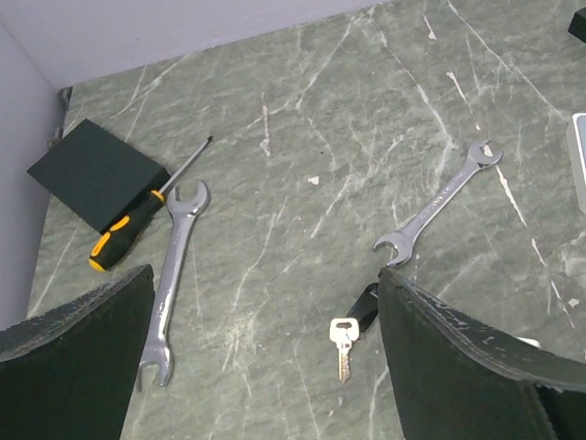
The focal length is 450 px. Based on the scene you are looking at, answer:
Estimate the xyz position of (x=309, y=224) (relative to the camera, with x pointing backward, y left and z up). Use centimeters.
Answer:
(-45.1, -1.6, -0.5)

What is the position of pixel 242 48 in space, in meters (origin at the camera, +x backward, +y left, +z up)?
(-0.620, 0.071, 0.238)

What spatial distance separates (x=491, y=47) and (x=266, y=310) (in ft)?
1.324

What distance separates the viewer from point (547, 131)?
45.6 cm

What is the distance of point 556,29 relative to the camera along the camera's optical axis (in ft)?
1.720

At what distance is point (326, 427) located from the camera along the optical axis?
353mm

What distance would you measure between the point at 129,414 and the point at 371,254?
0.260m

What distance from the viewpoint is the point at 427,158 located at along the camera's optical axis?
0.466m

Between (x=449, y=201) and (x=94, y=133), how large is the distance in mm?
423

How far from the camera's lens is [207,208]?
1.600 ft

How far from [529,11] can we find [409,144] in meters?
0.249

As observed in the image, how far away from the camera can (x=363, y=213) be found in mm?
447

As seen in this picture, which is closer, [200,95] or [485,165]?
[485,165]

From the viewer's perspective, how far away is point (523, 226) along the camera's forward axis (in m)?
0.408

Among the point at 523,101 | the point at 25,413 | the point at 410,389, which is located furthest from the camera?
the point at 523,101

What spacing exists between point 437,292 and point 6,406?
367mm

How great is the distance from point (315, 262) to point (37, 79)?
0.495 metres

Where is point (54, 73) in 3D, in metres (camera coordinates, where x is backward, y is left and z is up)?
(-0.647, 0.351, 0.216)

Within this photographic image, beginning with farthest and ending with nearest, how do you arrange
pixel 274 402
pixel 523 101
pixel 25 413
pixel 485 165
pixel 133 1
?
pixel 133 1
pixel 523 101
pixel 485 165
pixel 274 402
pixel 25 413

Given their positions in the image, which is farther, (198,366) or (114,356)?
(198,366)

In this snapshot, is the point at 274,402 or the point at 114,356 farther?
the point at 274,402

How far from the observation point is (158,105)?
1.943 feet

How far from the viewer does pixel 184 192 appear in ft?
1.653
